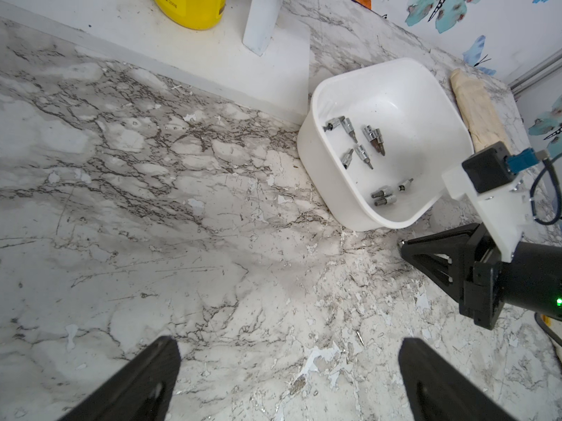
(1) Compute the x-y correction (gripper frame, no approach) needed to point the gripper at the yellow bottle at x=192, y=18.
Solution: Move the gripper 3.8 inches left and 5.8 inches up.
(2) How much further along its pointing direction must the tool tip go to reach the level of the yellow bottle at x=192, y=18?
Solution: 9.2 inches ahead.
